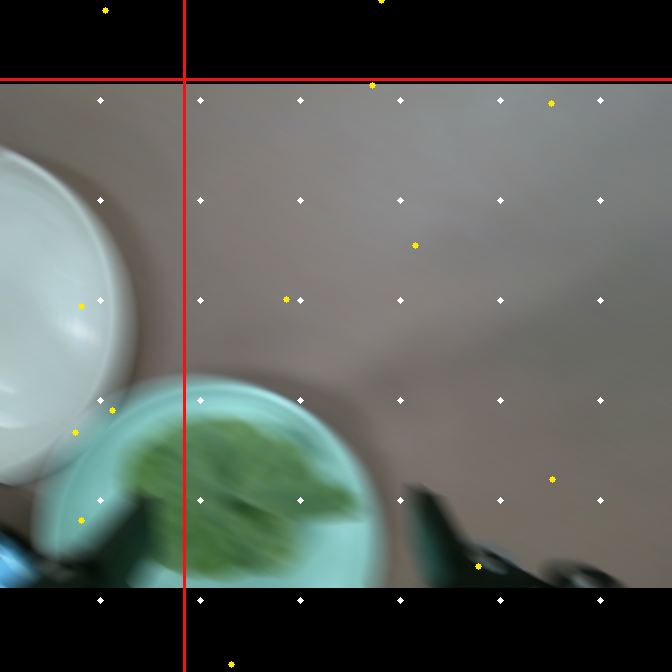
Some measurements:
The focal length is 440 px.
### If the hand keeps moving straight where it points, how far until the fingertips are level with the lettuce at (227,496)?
approx. 8.8 centimeters

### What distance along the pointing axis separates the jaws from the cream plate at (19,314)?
approx. 11.4 centimeters

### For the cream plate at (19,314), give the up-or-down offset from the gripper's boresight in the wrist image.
up by 6.3 centimeters

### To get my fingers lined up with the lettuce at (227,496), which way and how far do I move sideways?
left by 3.9 centimeters

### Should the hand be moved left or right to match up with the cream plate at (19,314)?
left

